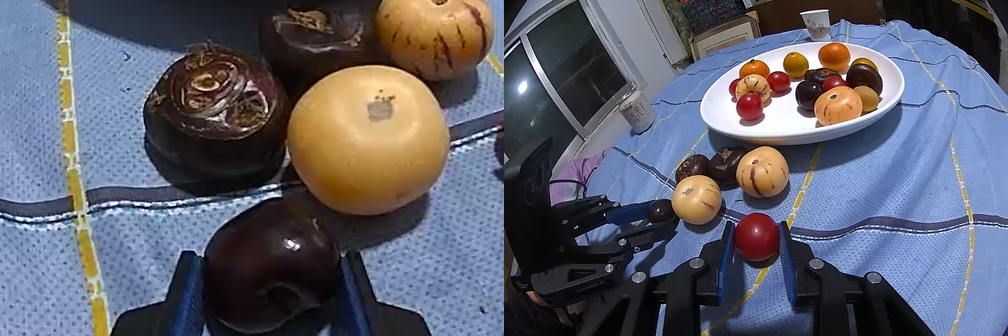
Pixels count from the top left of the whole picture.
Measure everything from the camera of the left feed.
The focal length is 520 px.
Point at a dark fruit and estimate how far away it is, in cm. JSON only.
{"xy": [272, 265], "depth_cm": 11.0}
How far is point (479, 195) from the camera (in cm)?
15.0
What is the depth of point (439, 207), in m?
0.15
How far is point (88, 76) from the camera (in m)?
0.18
